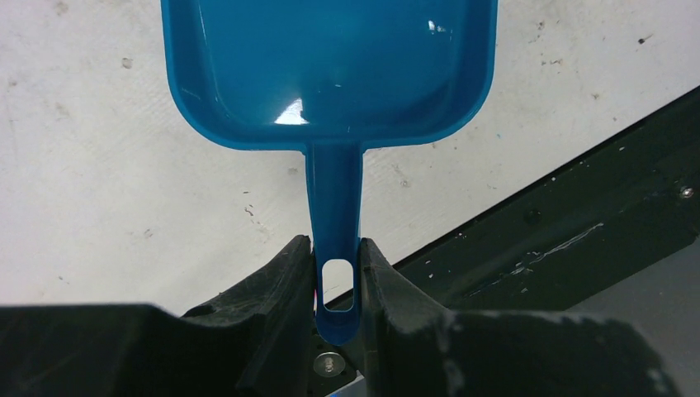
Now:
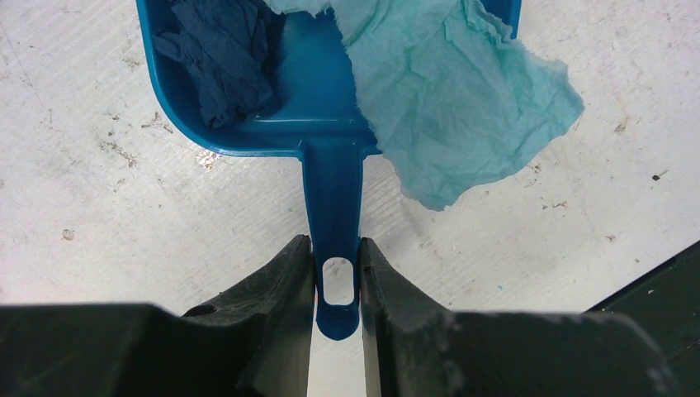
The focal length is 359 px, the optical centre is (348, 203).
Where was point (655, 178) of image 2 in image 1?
[641, 41]
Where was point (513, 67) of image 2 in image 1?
out of view
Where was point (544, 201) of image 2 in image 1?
[543, 57]
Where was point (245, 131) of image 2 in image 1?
moved
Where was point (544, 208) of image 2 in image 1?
[543, 64]
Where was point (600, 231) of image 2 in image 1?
[587, 89]
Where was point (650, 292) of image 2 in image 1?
[621, 149]
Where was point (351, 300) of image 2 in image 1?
moved
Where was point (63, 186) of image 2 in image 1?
[123, 15]
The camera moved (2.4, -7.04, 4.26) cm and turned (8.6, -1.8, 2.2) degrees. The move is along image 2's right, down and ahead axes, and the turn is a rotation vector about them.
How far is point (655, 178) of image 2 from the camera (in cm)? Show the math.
Same point in image 1: (641, 41)
Lens distortion: small
With the camera's turn undone = (641, 41) rotated by (-8.6, 1.8, -2.2) degrees = (638, 88)
Disparity in y = 88 - 178 = -90 px
Pixels from centre = 88 - 203 = -115 px
Depth = (focal length * move down - pixels from centre * move ahead) / disparity = (359 * (-7.04) - (-115) * 4.26) / (-90) = (-2527.36 - (-489.9)) / (-90) = -2037.46 / (-90) = 22.6 cm
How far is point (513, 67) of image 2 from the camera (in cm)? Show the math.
Same point in image 1: out of view, so can't triangulate
Depth by eye ≈ 10.2 cm
